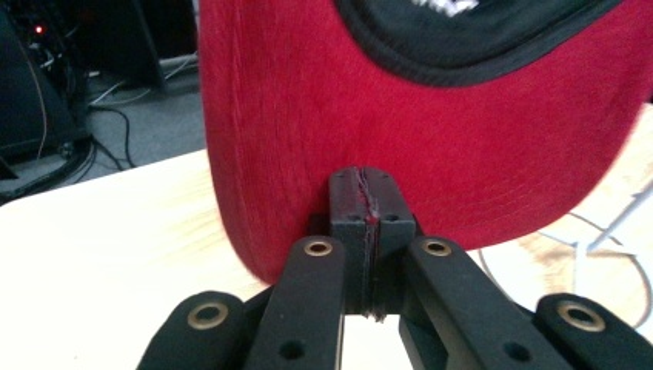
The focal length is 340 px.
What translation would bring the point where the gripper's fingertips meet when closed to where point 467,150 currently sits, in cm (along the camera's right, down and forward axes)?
(4.2, -2.0, 0.8)

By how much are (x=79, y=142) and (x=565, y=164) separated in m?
1.623

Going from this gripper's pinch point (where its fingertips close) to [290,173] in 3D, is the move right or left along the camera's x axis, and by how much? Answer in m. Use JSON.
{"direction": "left", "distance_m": 0.020}

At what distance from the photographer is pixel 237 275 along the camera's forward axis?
0.899 feet

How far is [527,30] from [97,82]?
208.0 centimetres

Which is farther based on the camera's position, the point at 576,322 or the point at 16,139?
the point at 16,139

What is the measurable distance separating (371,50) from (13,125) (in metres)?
1.470

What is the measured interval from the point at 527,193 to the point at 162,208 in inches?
12.10

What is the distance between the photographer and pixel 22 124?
44.00 inches

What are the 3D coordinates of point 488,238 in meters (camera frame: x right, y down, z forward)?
(0.074, 0.024, 0.152)

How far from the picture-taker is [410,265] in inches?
2.82

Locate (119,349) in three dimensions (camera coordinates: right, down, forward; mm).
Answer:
(-145, 114, 232)

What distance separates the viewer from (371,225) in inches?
3.14

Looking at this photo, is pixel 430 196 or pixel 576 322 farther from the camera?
pixel 430 196

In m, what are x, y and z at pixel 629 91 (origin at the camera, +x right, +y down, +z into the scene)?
(0.104, -0.032, 0.115)

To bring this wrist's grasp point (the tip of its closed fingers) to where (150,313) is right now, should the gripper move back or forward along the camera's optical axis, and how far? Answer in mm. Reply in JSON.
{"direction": "forward", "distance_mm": 136}

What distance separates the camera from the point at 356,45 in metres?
0.093

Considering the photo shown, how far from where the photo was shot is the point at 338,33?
0.089 metres

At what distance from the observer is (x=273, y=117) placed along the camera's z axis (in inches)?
3.48

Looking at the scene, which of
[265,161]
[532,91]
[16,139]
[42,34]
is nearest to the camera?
[265,161]

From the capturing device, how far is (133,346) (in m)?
0.233

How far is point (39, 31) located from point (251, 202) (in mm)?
1844

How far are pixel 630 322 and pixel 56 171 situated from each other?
1561 mm

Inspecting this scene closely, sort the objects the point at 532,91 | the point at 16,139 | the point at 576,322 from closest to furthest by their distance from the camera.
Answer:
1. the point at 576,322
2. the point at 532,91
3. the point at 16,139

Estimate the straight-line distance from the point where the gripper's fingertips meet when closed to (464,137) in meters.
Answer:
0.046

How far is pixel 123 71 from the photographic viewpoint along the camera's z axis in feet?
4.836

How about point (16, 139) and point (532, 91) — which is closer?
point (532, 91)
